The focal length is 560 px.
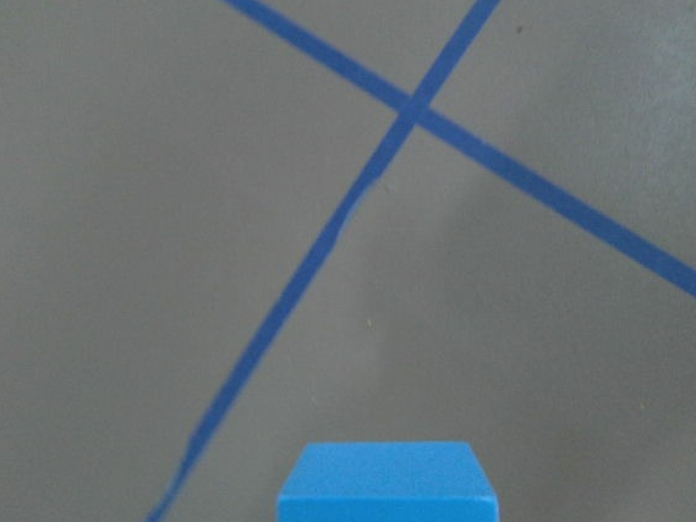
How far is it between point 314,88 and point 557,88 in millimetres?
120

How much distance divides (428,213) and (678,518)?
17.7 cm

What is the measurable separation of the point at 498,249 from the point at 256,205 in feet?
0.41

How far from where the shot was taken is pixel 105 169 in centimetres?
32.0

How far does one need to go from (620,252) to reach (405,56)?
141 millimetres

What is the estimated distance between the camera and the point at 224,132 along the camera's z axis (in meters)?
0.31

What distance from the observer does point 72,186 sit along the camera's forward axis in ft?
1.06

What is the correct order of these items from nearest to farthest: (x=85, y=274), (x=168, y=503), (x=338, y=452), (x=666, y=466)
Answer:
1. (x=338, y=452)
2. (x=666, y=466)
3. (x=168, y=503)
4. (x=85, y=274)

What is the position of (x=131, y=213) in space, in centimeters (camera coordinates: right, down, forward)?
(-12.2, -2.7, 31.5)

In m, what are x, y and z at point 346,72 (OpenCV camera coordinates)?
(-0.001, -0.098, 0.294)

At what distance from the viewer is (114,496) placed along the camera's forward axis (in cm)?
30.5

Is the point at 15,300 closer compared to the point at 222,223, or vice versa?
the point at 222,223

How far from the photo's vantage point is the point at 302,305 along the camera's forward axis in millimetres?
291

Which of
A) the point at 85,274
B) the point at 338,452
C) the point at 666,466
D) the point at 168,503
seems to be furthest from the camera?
the point at 85,274

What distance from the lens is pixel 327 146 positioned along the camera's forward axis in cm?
29.4

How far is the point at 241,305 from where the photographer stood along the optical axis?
297mm

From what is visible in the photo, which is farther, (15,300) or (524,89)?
(15,300)

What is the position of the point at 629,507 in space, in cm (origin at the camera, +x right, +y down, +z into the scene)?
(12.7, 11.1, 25.4)

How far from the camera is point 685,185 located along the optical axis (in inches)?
10.11

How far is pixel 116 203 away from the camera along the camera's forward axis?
1.040ft

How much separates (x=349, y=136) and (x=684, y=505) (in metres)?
0.23

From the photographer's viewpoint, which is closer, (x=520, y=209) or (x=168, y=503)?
(x=520, y=209)

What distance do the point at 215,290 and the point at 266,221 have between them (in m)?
0.05
